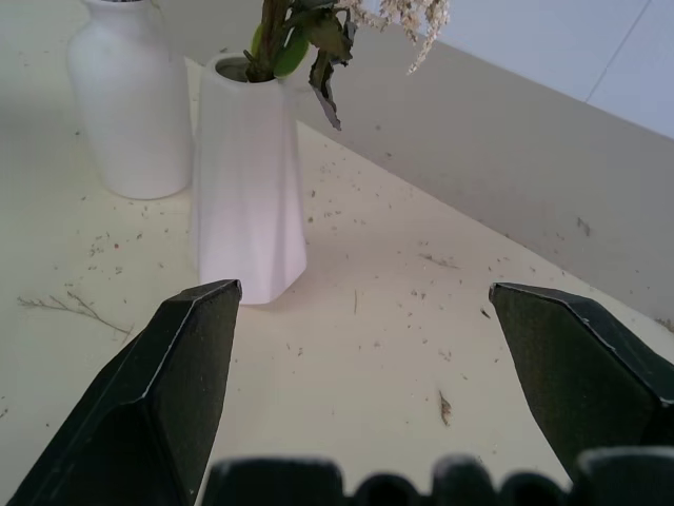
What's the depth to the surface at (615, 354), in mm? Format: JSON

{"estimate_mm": 65}

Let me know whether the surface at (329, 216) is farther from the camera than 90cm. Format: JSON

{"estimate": false}

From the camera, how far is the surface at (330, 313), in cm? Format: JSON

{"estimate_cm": 28.9}

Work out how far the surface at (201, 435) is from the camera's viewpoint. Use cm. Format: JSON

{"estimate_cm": 7.5}

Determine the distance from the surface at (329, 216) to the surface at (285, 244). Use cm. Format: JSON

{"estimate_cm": 11.1}

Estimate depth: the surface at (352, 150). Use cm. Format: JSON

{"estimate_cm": 44.3}

